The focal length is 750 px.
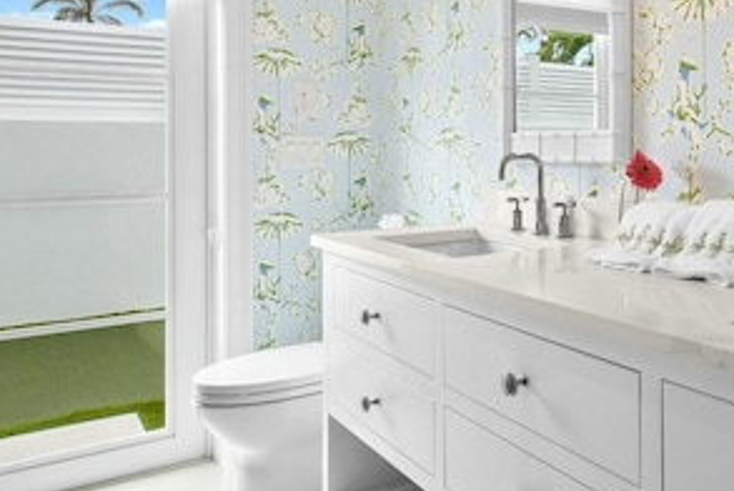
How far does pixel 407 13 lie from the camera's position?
274cm

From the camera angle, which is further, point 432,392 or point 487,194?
point 487,194

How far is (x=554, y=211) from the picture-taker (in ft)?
6.51

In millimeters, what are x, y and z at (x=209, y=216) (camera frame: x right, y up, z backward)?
(-538, 117, -2883)

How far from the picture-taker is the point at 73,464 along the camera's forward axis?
9.20ft

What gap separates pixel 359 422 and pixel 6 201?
146cm

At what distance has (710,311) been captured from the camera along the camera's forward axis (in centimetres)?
98

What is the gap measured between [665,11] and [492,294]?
84 centimetres

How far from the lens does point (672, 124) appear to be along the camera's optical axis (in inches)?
62.5

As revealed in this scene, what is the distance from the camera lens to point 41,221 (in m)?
2.72

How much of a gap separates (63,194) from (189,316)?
1.91 ft

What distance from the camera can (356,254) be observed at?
69.9 inches

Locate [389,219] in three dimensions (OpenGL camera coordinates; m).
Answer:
(0.10, 0.10, -2.69)

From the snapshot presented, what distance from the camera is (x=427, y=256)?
159 cm

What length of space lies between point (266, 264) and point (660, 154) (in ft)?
5.29

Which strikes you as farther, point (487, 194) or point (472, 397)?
point (487, 194)

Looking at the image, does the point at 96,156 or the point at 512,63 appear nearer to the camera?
the point at 512,63

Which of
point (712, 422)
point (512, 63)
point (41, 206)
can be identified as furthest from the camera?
point (41, 206)

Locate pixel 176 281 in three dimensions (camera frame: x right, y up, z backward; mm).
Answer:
(-636, -113, -2874)

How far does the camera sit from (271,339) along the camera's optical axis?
289cm

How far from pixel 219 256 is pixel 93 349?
0.49 metres

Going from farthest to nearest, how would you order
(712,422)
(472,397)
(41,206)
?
(41,206)
(472,397)
(712,422)

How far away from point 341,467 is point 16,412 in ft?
4.08
